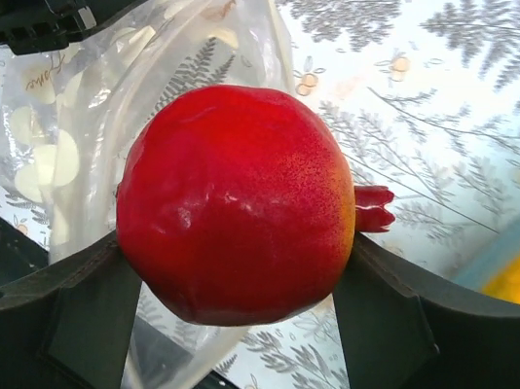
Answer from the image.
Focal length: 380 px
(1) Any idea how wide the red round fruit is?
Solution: 6.6 cm
